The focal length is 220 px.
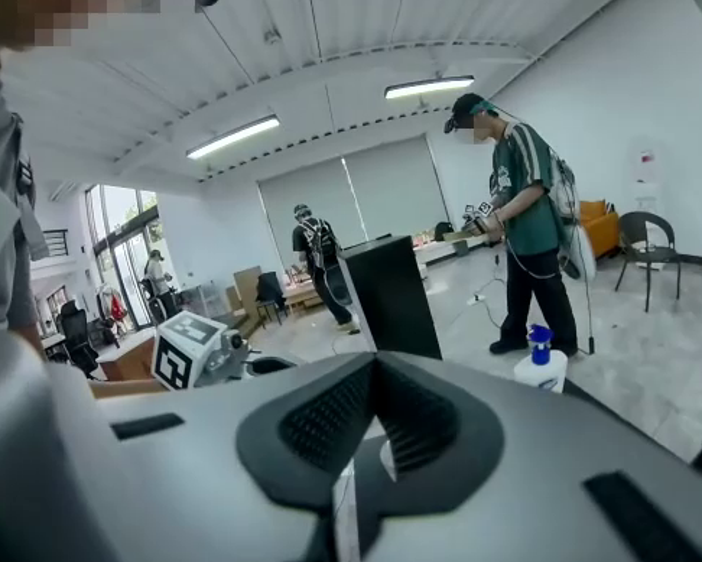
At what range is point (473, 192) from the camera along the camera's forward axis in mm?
3430

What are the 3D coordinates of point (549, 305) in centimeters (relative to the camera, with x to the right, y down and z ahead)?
(107.9, 17.9, 93.0)

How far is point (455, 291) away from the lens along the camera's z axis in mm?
2509

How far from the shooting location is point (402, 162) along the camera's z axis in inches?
139.30

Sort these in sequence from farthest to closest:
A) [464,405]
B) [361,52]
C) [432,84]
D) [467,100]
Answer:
[432,84] > [361,52] > [467,100] > [464,405]

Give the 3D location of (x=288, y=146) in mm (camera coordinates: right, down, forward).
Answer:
(-1144, -2269, 3283)

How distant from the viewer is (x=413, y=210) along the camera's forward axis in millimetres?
3752

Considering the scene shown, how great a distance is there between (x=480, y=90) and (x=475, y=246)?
2803 mm

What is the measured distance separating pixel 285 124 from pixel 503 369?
11.779 ft

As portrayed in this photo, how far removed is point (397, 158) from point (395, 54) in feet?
7.112

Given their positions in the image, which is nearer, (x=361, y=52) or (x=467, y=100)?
(x=467, y=100)

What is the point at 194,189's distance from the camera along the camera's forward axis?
10.876 feet

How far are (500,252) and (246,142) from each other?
14.196 feet

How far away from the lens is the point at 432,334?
1.163 metres

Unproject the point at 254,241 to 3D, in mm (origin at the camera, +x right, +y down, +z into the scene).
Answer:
(-1780, -677, 3858)

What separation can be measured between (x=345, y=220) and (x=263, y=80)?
2.591 metres

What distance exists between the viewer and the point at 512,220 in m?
0.912

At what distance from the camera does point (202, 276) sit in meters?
3.863

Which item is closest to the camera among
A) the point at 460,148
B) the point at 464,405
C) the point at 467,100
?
the point at 464,405

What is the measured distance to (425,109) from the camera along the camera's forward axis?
9.479 feet

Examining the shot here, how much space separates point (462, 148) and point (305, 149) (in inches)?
115.43

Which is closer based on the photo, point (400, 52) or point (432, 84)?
point (400, 52)

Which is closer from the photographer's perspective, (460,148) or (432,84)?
(432,84)
